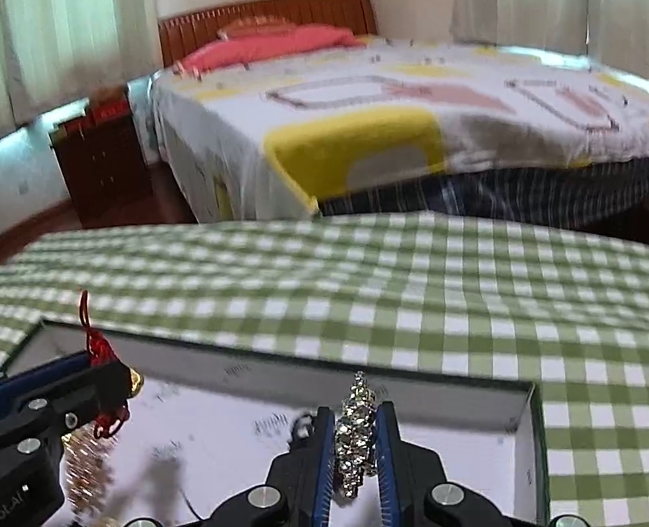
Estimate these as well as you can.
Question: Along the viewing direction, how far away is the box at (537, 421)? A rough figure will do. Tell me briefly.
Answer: The estimated depth of the box at (537, 421) from the camera is 0.14 m.

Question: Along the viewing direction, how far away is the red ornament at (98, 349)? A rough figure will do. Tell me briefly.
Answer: The estimated depth of the red ornament at (98, 349) from the camera is 0.15 m.

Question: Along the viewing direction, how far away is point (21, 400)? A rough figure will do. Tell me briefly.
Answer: The estimated depth of point (21, 400) from the camera is 0.10 m.

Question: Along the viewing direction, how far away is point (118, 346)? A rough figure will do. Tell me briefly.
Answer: The estimated depth of point (118, 346) from the camera is 0.23 m.

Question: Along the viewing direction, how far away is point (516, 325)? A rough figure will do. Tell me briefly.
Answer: The estimated depth of point (516, 325) from the camera is 0.23 m.

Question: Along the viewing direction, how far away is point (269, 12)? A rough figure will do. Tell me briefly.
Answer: The estimated depth of point (269, 12) from the camera is 2.15 m.

